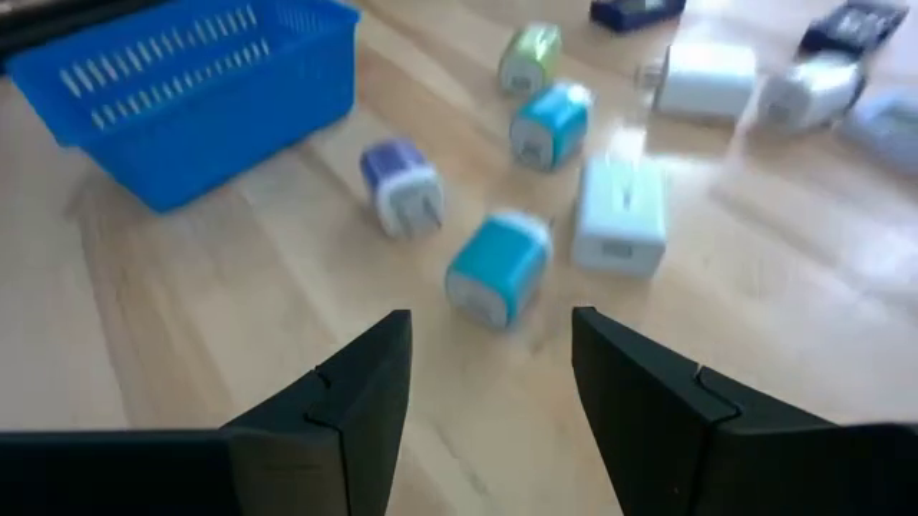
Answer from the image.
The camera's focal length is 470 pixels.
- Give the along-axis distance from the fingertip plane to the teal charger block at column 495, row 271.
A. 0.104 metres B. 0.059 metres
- B
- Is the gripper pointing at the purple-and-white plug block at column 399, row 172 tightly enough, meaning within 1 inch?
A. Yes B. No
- B
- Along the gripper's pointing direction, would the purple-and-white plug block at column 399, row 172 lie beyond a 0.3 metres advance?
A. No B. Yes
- A
